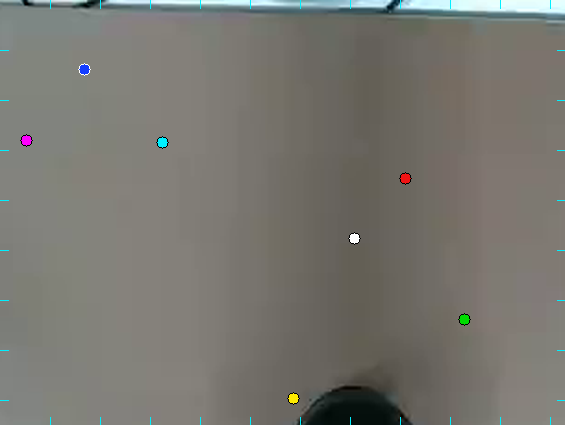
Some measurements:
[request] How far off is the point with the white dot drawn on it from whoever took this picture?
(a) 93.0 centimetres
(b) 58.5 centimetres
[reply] b
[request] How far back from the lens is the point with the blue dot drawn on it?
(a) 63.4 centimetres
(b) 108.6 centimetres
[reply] a
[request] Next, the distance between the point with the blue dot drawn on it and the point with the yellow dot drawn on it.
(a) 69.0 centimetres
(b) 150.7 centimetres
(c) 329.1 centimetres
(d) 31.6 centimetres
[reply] d
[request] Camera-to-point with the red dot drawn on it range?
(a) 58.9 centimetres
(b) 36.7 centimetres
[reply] a
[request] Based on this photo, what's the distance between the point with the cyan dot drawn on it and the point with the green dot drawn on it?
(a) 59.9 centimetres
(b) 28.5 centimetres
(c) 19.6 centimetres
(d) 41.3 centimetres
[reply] b
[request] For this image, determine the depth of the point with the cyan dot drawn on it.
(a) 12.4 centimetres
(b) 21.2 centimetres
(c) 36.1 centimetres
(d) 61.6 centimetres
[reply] d
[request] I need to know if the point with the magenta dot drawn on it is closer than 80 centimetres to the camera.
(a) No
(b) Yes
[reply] b
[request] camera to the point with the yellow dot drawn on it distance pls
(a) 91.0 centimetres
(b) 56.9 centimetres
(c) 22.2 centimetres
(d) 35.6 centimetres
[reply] b
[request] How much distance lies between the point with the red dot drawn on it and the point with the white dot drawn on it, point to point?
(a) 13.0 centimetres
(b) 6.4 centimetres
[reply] b
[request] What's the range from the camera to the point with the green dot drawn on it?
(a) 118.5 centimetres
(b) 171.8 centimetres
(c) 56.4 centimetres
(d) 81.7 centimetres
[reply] c
